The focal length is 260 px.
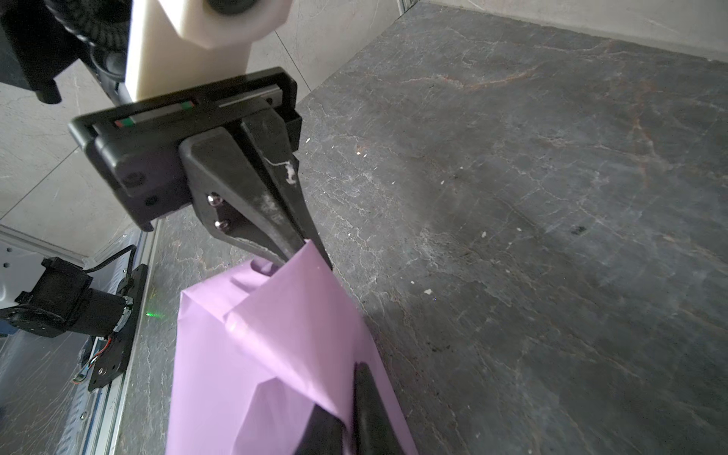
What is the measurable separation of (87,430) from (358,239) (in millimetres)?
455

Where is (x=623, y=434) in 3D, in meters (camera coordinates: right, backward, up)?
(0.151, -0.141, -0.106)

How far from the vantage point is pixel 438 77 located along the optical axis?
0.366 m

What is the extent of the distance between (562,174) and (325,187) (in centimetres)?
26.3

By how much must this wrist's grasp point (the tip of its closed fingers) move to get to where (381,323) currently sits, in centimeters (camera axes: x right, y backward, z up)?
(3.1, -13.8, -3.2)

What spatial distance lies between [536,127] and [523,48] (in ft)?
0.433

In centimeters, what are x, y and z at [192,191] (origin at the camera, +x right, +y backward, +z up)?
(-7.9, -13.0, 1.7)

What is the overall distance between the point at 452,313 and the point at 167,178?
0.211 meters

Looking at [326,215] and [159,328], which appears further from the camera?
[159,328]

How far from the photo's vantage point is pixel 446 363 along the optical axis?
0.194 meters

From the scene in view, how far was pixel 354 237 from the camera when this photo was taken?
0.296 metres

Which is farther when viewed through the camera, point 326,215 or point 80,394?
point 80,394

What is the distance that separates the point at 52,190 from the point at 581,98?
36.89 inches

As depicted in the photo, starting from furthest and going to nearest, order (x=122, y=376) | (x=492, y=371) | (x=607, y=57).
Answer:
(x=122, y=376) > (x=607, y=57) > (x=492, y=371)

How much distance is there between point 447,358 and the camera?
0.641ft

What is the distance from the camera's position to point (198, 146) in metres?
0.111

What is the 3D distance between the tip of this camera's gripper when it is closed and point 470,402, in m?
0.135

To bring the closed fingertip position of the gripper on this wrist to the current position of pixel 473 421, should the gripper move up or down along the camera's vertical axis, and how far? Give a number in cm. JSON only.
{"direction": "down", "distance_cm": 7.2}

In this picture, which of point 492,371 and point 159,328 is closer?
point 492,371

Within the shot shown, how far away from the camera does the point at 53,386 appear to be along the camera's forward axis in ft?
1.492

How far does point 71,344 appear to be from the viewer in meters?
0.495

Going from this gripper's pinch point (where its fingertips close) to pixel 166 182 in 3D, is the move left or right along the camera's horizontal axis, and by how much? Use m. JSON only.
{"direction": "left", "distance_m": 0.084}

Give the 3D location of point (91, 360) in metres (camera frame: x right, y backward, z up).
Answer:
(-0.421, -0.417, -0.205)

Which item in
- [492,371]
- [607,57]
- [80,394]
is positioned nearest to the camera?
[492,371]

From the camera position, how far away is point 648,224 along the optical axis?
7.01 inches

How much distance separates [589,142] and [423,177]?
5.68 inches

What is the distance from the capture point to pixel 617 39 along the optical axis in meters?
0.259
